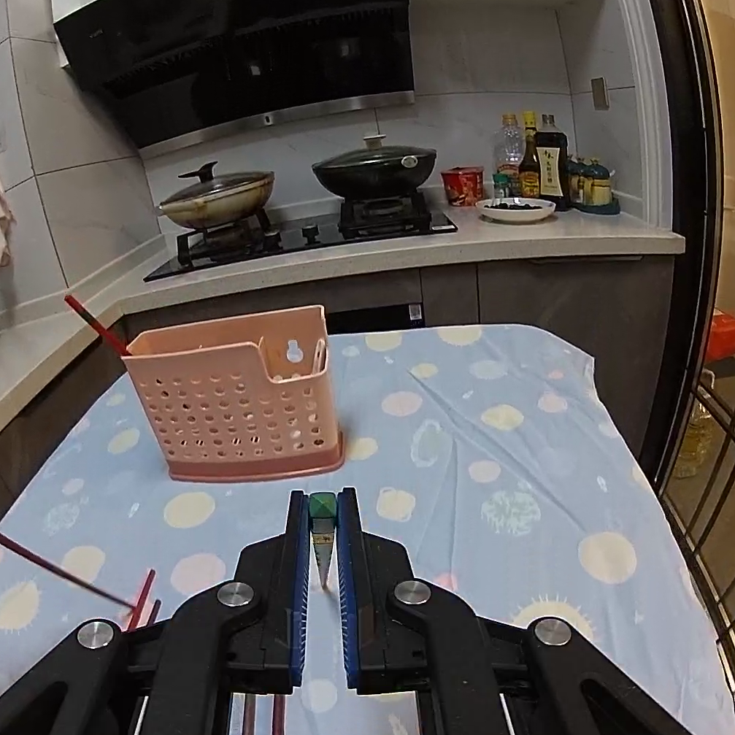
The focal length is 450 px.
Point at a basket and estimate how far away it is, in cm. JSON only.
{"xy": [239, 399], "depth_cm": 39.3}
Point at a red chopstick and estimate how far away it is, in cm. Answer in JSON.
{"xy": [104, 333], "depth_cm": 36.9}
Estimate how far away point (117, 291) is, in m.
1.03
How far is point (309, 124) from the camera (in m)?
1.24
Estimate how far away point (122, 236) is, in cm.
121.8
